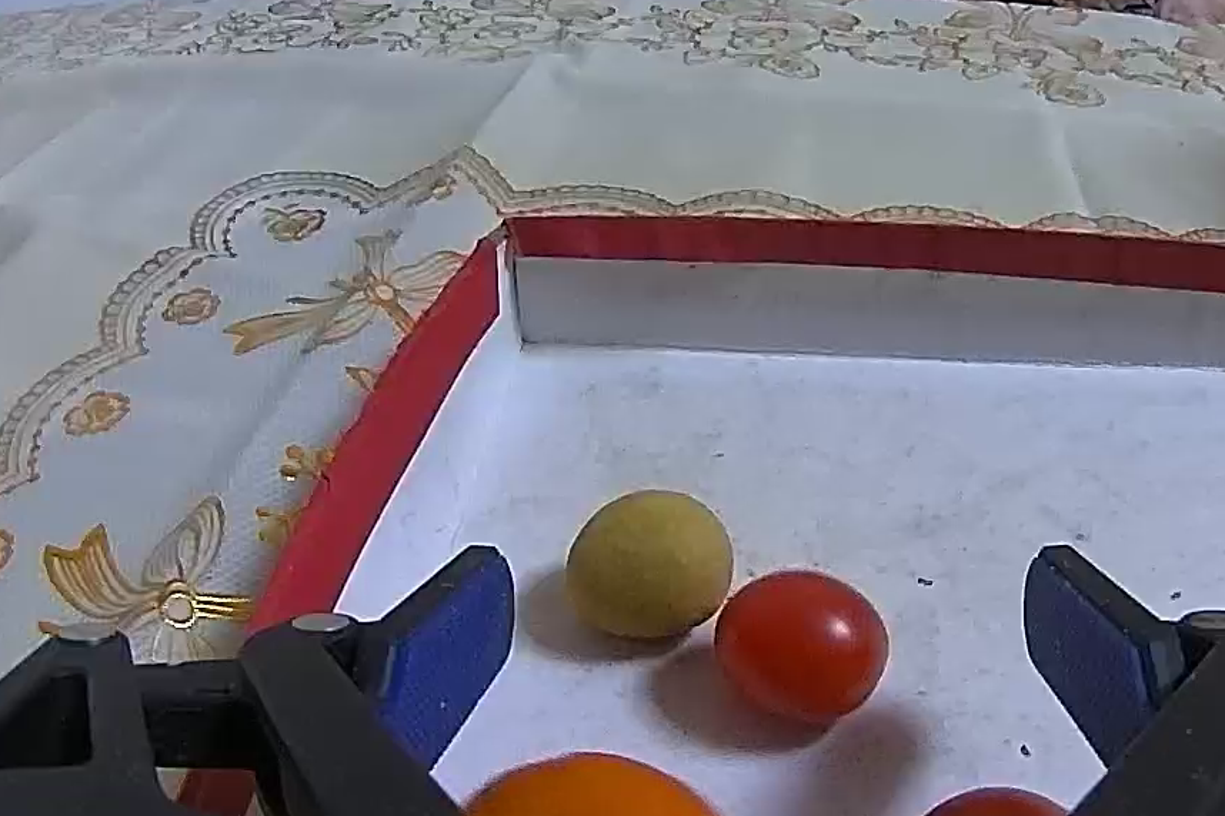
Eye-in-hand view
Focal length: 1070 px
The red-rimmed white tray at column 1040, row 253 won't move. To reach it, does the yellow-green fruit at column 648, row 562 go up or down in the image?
up

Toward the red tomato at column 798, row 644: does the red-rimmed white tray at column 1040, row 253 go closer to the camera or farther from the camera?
closer

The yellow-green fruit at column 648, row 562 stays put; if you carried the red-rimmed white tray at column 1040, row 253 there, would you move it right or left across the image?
left

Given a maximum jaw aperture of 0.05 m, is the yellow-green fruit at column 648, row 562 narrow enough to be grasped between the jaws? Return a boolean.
True

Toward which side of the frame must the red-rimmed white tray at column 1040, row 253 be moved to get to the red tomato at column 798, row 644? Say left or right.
left

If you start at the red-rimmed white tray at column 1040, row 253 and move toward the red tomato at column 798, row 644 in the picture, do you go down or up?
down

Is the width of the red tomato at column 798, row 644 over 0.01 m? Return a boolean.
True

